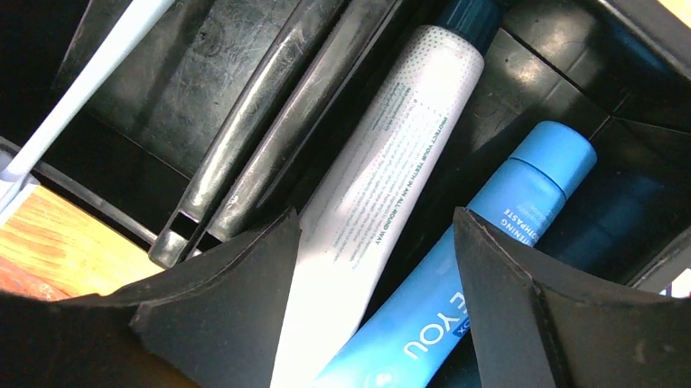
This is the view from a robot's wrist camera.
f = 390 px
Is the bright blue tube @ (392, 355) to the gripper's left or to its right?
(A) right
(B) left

(A) right

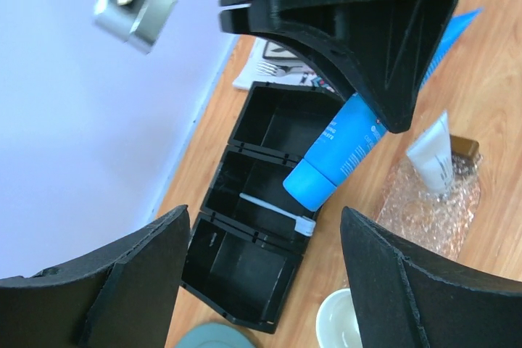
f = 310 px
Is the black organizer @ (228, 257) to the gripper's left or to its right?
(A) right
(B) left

(B) left

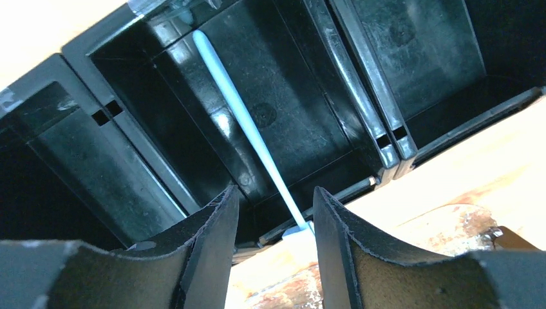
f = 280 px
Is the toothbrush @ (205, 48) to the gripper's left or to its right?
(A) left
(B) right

(A) left

